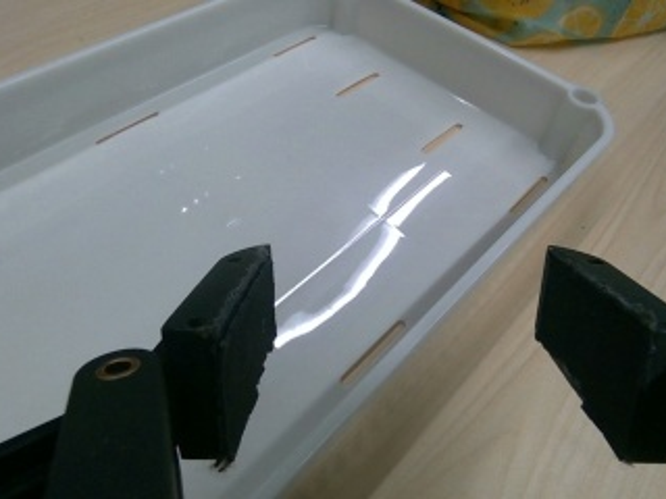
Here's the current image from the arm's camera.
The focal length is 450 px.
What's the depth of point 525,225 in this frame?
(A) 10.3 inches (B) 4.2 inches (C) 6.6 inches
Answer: C
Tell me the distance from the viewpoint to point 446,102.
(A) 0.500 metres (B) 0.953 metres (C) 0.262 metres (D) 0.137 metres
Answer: C
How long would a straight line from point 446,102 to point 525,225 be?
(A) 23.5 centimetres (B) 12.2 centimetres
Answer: B
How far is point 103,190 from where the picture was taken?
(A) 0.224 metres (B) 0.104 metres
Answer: A
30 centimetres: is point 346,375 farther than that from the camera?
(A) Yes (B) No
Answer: B
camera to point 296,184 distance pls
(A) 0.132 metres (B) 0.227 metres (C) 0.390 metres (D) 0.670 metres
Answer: B
